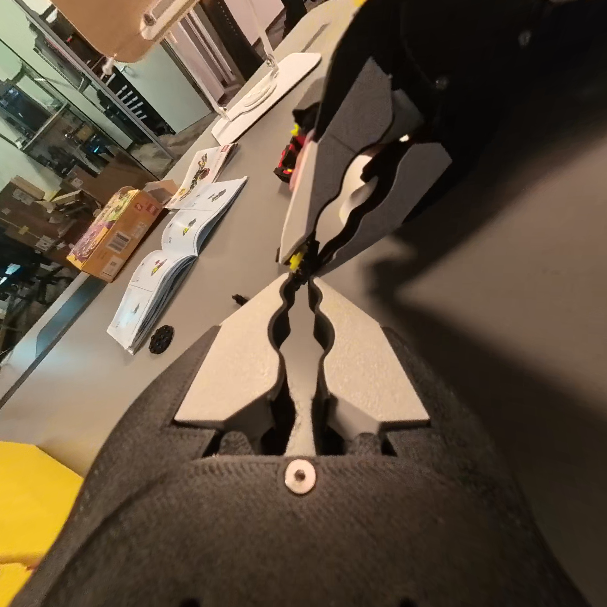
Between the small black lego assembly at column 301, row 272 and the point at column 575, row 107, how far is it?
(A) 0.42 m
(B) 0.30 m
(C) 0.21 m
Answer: C
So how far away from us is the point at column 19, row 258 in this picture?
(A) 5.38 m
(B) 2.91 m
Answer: B
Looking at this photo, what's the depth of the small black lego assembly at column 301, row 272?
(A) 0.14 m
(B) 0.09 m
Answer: A
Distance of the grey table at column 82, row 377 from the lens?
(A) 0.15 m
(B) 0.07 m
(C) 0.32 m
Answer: C
